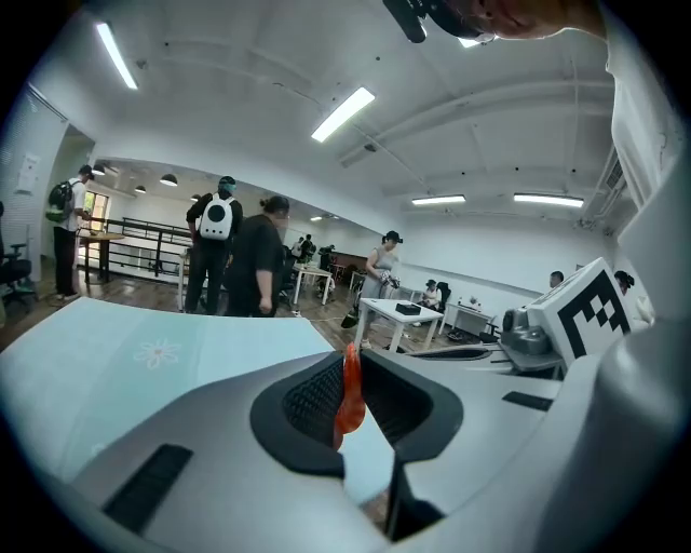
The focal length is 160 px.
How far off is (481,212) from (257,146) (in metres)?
5.077

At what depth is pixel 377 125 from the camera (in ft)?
7.038

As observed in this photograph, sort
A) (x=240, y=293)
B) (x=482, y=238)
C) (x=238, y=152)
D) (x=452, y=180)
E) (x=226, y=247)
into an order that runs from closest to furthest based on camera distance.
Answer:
(x=240, y=293) → (x=226, y=247) → (x=238, y=152) → (x=452, y=180) → (x=482, y=238)

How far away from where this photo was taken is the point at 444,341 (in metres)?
2.776

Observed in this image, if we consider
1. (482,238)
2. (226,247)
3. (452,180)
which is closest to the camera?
(226,247)

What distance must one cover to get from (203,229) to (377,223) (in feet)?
13.272

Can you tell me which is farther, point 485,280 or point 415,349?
point 485,280

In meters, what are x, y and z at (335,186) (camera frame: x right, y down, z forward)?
(-0.267, -2.028, 3.515)

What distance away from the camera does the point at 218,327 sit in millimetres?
535

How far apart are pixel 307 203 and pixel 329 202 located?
0.561 m

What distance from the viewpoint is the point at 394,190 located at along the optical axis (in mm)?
4078

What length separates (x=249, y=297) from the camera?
3.544 ft

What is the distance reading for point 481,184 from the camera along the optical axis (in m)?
2.562

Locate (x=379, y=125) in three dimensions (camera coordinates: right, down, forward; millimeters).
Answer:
(545, -2465, 2138)

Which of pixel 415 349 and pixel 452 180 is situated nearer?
pixel 415 349

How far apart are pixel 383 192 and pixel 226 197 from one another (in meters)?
4.010

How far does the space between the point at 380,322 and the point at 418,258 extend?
8.584 ft

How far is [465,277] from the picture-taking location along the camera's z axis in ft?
12.068

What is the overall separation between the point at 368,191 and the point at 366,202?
30.9cm

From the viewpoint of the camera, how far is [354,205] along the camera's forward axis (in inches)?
154.65

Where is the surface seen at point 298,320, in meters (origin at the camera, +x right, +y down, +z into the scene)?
(-0.257, 0.250, 0.832)

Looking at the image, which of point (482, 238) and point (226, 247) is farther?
point (482, 238)

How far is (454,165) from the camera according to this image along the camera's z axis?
2466mm
